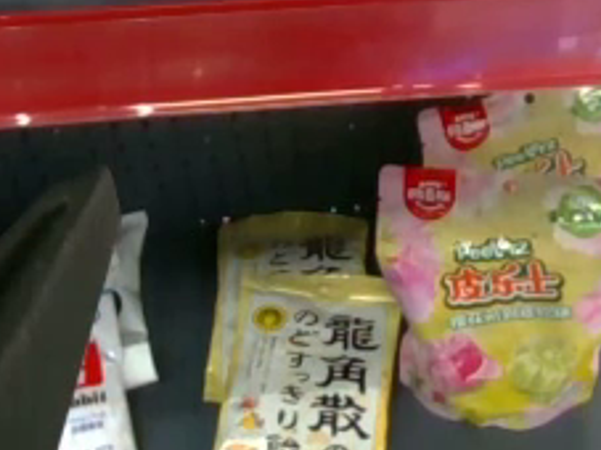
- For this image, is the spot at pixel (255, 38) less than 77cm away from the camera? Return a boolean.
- True
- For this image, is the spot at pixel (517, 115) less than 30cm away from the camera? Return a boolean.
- False
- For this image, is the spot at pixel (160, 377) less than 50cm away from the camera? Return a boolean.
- False
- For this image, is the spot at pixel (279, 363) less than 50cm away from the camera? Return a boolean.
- False
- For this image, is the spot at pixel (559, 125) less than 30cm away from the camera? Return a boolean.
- False
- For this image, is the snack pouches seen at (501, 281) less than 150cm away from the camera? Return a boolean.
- True
